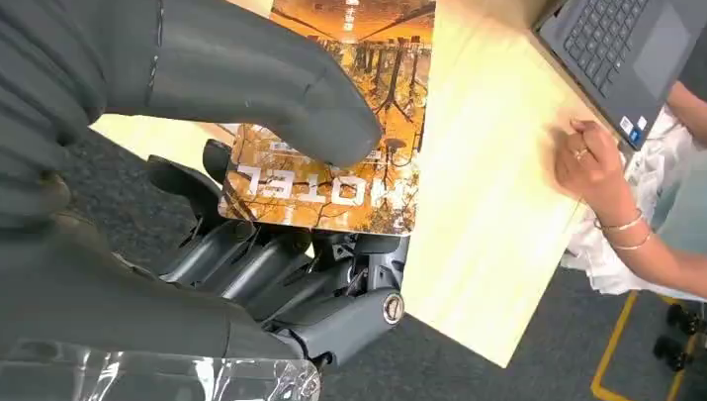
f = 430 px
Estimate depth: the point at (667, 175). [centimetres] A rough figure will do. The camera is 85 centimetres from the point at (667, 175).
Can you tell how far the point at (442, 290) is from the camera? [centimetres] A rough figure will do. It's roughly 50 centimetres from the lens.
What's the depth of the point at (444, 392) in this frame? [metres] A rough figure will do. About 1.44 metres.
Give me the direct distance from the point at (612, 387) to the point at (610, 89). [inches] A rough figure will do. Looks like 69 inches.
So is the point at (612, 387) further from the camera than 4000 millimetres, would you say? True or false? false
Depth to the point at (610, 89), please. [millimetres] It's roughly 558 millimetres from the lens.
